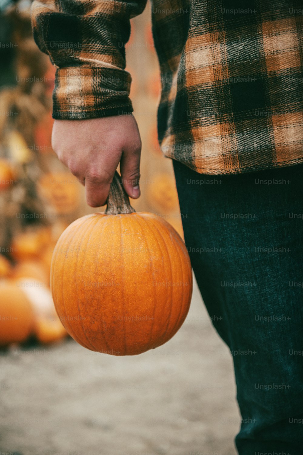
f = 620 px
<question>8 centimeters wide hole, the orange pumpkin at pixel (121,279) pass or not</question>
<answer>No</answer>
